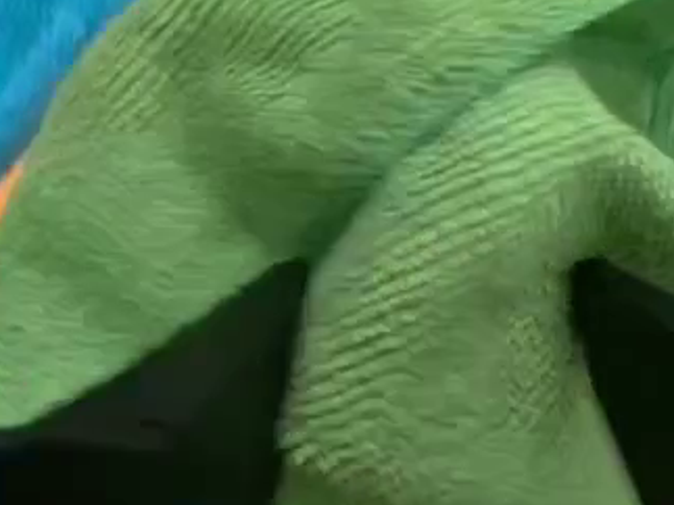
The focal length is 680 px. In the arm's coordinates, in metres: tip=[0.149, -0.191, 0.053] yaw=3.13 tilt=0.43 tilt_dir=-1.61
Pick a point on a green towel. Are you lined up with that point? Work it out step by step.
Green towel: at (437, 245)
Going straight down, the gripper lands at: (449, 290)
Offset right in the image ≈ -0.004 m
Offset up in the image ≈ 0.008 m
Image right, in the arm's axes = (cos(yaw), sin(yaw)) = (cos(3.13), sin(3.13)) = (-1.000, 0.012)
Image up, in the arm's axes = (-sin(yaw), cos(yaw)) = (-0.012, -1.000)
Move = offset right × image right + offset up × image up = -0.004 × (-1.000, 0.012) + 0.008 × (-0.012, -1.000) = (0.004, -0.008) m
Target = tip + move = (0.149, -0.191) + (0.004, -0.008) = (0.153, -0.199) m
Length of the move = √(0.004² + (-0.008)²) = 0.009 m
Lined up (within 0.02 m)? 0.009 < 0.02, so yes
